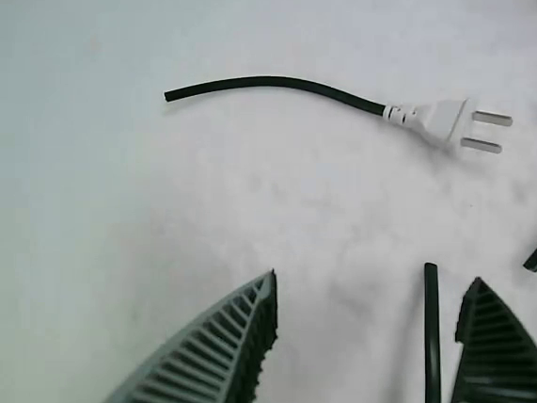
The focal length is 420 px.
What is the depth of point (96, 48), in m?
0.296
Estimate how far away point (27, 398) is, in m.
0.213
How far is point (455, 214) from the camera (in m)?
0.178
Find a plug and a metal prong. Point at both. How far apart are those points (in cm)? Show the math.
Plug: at (444, 122), depth ≈ 18.2 cm
Metal prong: at (468, 142), depth ≈ 18.0 cm
Difference in the image plane ≈ 1.3 cm
Depth difference = 18.2 − 18.0 = 0.2 cm
Straight-line distance = √(difference in the image plane² + depth difference²) = √(1.3² + 0.2²) = 1.3 cm
